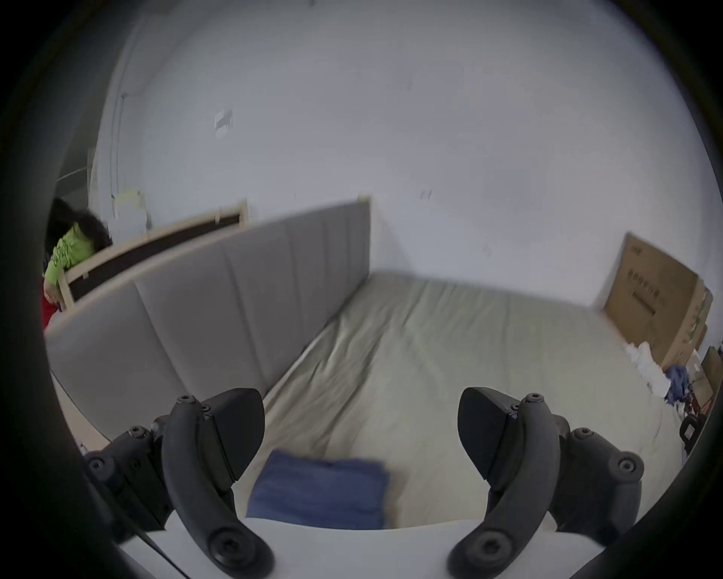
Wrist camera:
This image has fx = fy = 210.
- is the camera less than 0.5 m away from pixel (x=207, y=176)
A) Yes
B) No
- B) No
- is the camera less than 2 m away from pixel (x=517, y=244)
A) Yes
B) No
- A) Yes
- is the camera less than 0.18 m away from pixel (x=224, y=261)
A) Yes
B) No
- B) No
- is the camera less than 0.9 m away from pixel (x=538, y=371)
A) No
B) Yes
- B) Yes
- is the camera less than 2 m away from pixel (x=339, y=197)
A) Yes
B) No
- A) Yes
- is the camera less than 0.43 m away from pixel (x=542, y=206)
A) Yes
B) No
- B) No
